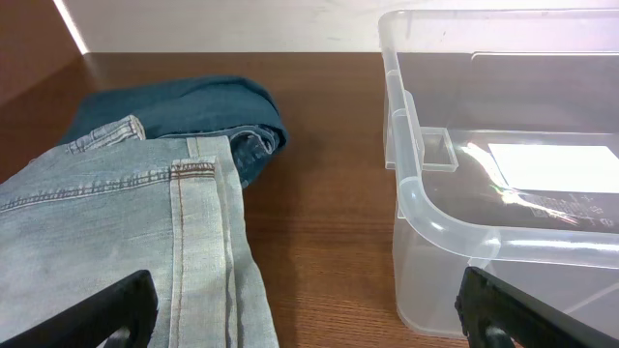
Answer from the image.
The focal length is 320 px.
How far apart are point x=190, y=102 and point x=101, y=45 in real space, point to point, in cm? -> 44.4
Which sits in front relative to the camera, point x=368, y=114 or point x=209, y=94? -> point x=209, y=94
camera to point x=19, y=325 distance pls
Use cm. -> 18.2
